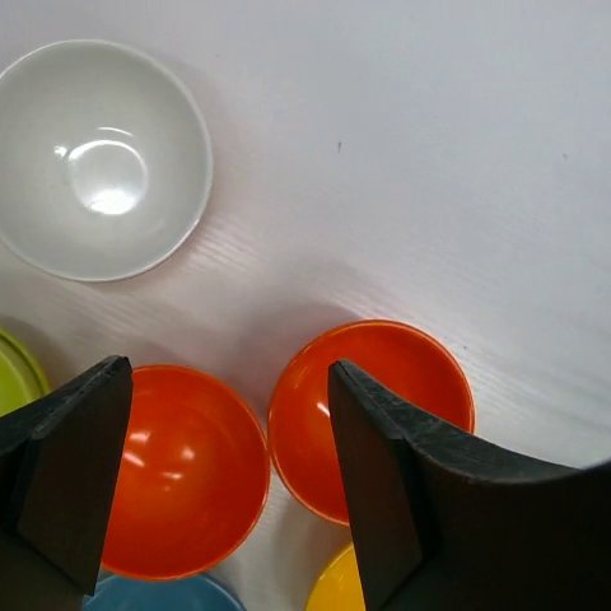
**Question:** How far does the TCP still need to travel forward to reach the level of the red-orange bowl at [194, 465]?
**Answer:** About 2.9 cm.

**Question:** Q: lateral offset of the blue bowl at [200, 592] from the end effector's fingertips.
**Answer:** Left by 2.4 cm.

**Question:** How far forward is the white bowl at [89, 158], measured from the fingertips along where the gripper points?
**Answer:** About 16.4 cm.

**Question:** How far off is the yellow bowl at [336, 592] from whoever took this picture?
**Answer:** About 28.7 cm.

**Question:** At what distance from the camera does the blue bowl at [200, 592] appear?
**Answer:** About 29.5 cm.

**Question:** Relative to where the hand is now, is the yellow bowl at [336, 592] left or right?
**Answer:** Right.

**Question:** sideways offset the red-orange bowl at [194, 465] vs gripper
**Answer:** Left by 2.6 cm.

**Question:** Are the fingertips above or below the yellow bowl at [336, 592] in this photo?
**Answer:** Above.

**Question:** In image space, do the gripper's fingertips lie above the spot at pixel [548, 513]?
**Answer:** Yes.

